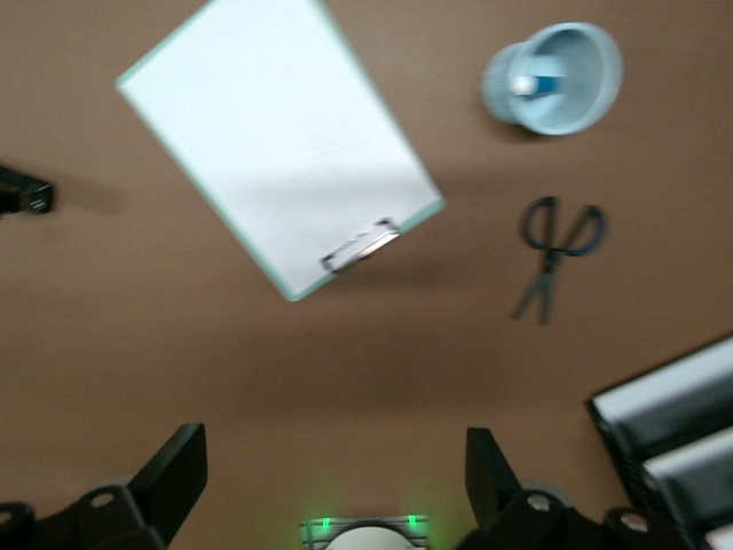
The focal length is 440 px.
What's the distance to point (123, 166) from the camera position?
around 49.8 cm
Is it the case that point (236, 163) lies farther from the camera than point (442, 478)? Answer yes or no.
no
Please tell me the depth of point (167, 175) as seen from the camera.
around 50.2 cm
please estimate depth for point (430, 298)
around 55.8 cm
